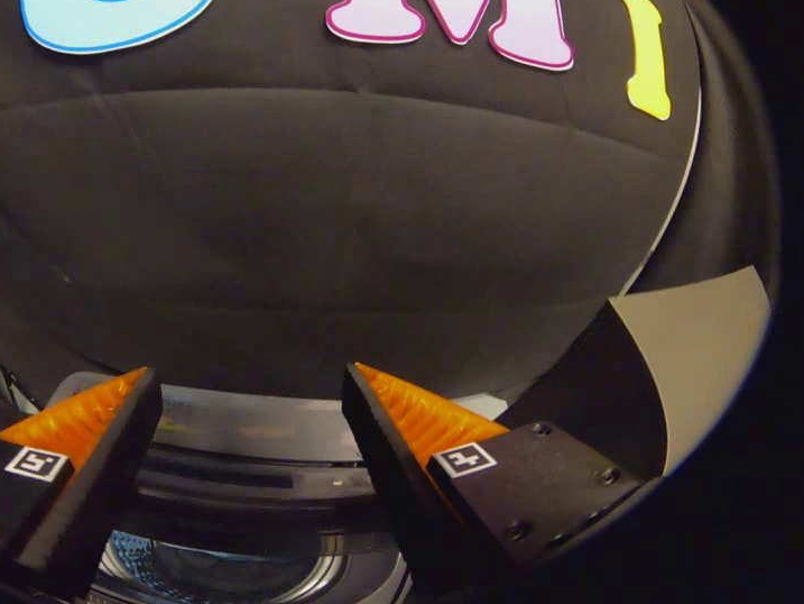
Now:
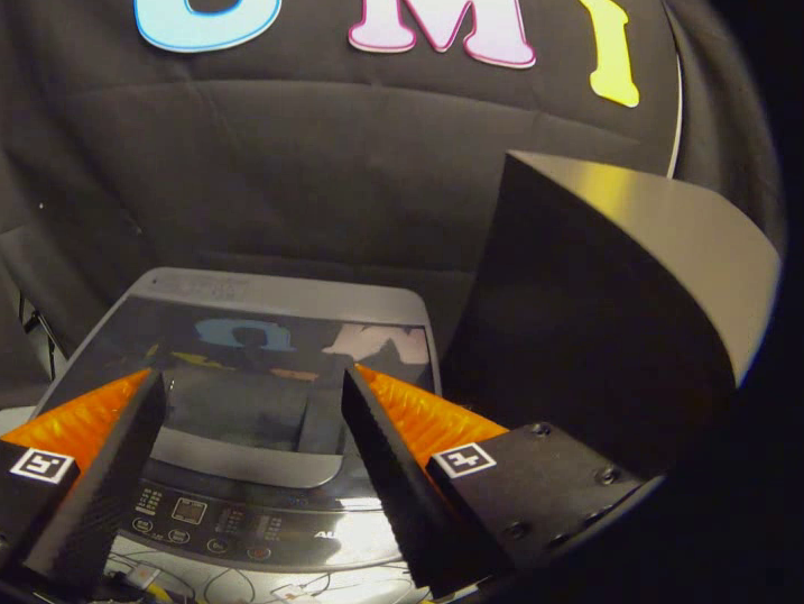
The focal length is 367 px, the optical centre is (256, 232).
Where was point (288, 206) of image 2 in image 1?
[244, 254]
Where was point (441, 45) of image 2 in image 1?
[459, 35]
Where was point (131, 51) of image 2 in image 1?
[22, 58]
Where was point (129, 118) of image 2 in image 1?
[28, 148]
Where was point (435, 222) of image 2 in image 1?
[432, 266]
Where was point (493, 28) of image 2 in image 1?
[526, 17]
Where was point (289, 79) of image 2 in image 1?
[237, 85]
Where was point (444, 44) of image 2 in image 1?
[464, 34]
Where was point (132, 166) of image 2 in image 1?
[43, 208]
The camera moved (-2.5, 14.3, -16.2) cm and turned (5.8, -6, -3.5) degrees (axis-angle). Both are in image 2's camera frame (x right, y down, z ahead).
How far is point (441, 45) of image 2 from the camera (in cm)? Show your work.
Match in image 1: (459, 35)
Lens distortion: too large to triangulate
Depth ≈ 47.8 cm
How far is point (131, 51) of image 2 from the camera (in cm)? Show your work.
Match in image 1: (22, 58)
Lens distortion: too large to triangulate
Depth ≈ 58.2 cm
